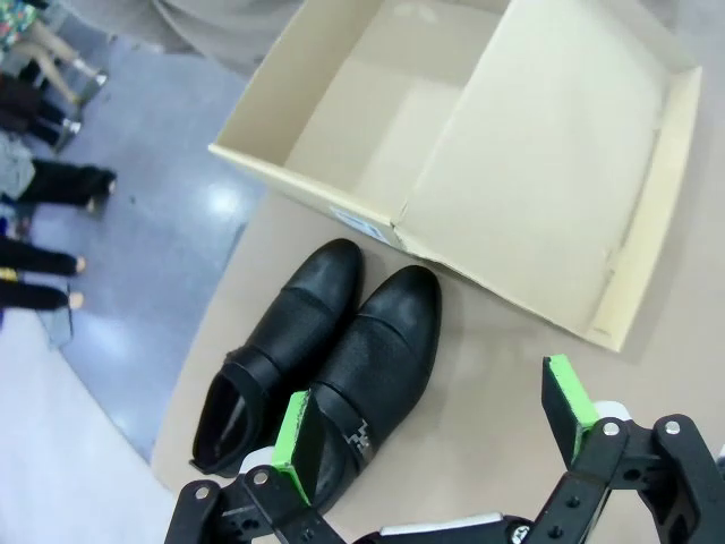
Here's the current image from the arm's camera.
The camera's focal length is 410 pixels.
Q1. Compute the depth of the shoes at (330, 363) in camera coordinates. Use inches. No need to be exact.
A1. 14

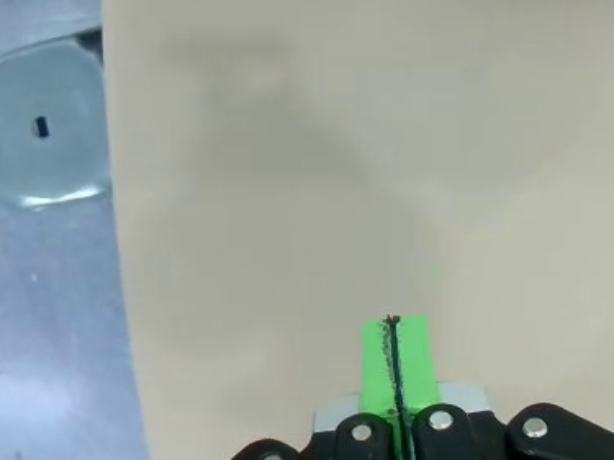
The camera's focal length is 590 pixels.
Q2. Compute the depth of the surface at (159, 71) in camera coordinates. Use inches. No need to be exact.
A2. 15

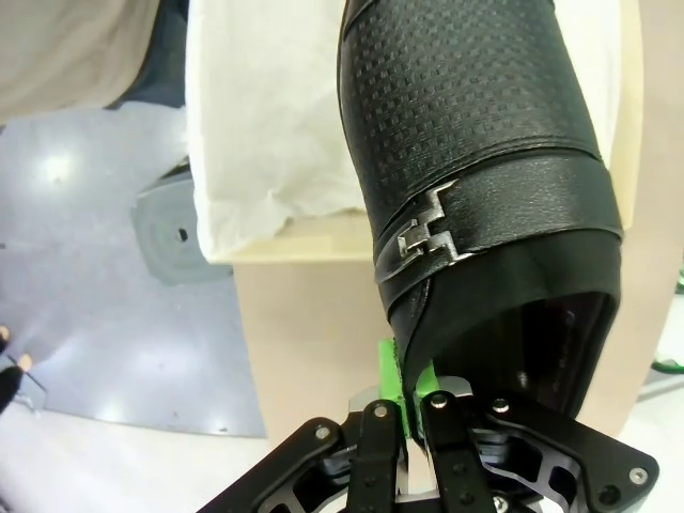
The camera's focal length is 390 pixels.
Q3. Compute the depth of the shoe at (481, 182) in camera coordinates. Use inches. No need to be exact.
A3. 4

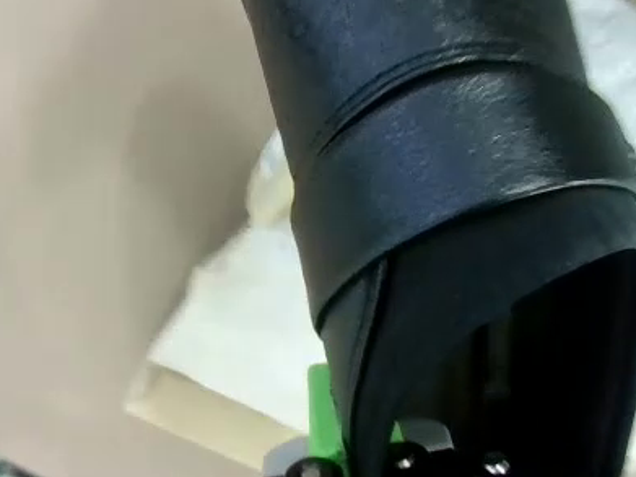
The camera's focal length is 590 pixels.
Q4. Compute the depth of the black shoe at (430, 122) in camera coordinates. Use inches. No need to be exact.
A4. 4

